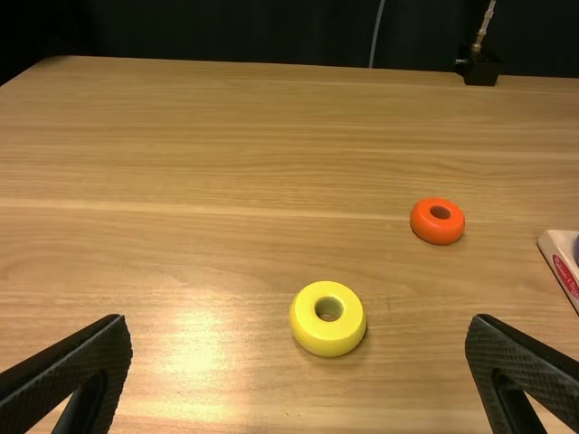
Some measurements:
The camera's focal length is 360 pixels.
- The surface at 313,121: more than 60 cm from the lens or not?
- No
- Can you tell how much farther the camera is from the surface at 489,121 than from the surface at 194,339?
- ~22.7 cm
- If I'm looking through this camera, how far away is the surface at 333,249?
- ~28.4 cm
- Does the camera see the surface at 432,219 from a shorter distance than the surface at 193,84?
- Yes
